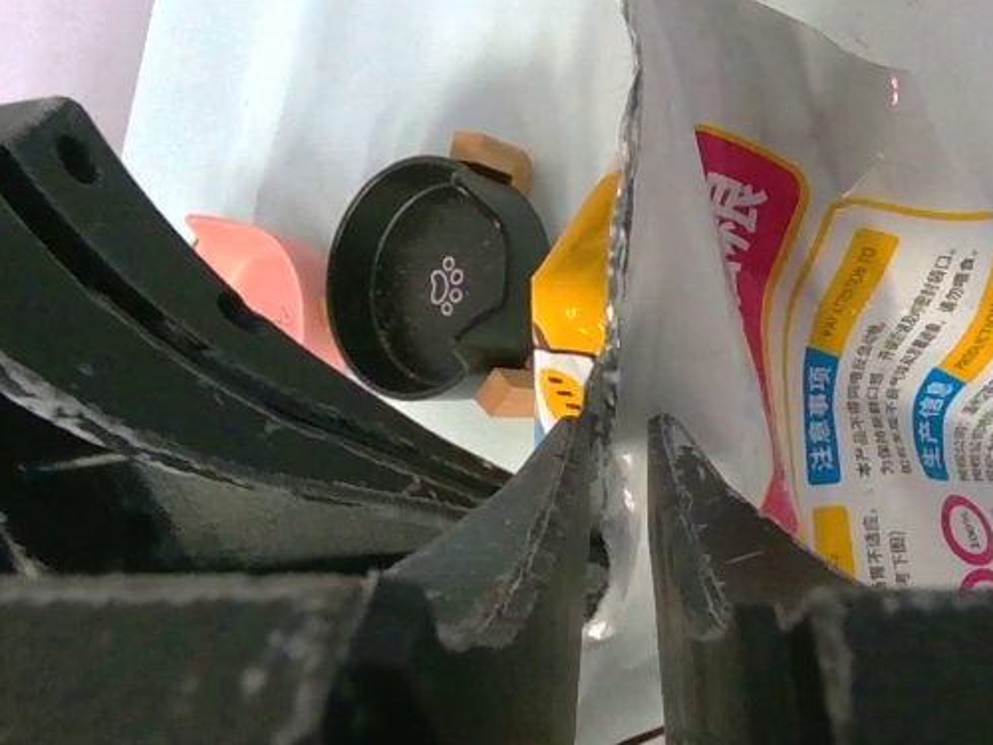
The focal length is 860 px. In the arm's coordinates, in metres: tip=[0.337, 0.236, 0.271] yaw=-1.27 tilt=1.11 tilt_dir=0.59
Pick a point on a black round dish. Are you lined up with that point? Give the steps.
Black round dish: at (441, 243)
Where the gripper would land, going straight down: (915, 452)
Offset right in the picture ~ -0.242 m
Offset up in the picture ~ 0.117 m
Picture right, in the arm's axes = (cos(yaw), sin(yaw)) = (cos(-1.27), sin(-1.27)) = (0.296, -0.955)
Picture up, in the arm's axes = (-sin(yaw), cos(yaw)) = (0.955, 0.296)
Move = offset right * picture right + offset up * picture up = -0.242 * (0.296, -0.955) + 0.117 * (0.955, 0.296) = (0.040, 0.266) m
Goal = tip + move = (0.337, 0.236) + (0.040, 0.266) = (0.377, 0.502) m
Distance to move = sqrt(0.040**2 + 0.266**2) = 0.269 m
Lined up (within 0.02 m)? 0.269 >= 0.02, so no
